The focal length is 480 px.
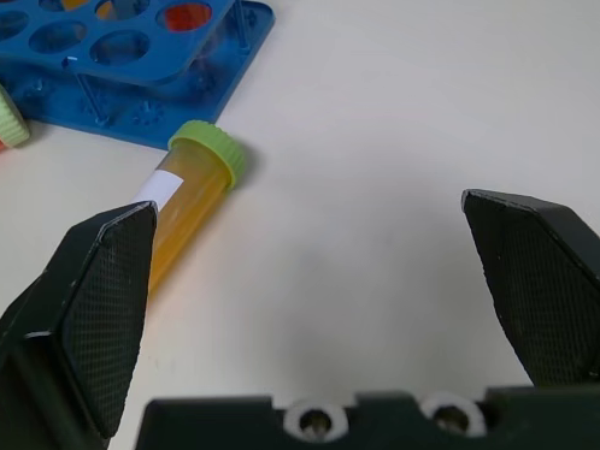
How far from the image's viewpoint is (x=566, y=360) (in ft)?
0.24

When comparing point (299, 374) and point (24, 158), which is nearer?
point (299, 374)

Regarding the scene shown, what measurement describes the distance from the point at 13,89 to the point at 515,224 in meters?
0.29

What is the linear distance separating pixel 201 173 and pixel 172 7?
0.11 metres

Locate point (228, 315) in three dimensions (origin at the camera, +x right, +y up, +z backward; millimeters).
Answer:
(-30, -38, -201)

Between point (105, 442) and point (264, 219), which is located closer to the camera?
point (105, 442)

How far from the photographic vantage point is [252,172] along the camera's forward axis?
0.24 metres

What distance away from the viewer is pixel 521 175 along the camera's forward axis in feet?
0.78

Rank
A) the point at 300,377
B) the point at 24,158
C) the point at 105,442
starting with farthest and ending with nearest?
the point at 24,158, the point at 300,377, the point at 105,442

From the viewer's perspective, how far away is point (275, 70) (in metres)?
0.29

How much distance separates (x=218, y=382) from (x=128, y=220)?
0.12 metres

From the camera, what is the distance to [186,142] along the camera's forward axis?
8.70 inches

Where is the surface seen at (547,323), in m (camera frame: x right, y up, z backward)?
(0.039, -0.015, -0.077)

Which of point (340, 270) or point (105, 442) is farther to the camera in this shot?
point (340, 270)

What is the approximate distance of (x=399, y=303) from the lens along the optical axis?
0.20m

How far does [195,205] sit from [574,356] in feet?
0.55

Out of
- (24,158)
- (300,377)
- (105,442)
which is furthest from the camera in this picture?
(24,158)

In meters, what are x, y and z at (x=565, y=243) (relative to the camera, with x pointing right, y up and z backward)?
(0.040, -0.003, -0.073)

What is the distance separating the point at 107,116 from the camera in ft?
0.84

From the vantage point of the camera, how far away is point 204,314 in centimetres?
20.1

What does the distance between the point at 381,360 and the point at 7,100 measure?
23.3cm

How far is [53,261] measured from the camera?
0.07 meters

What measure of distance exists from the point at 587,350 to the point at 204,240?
17.5 centimetres
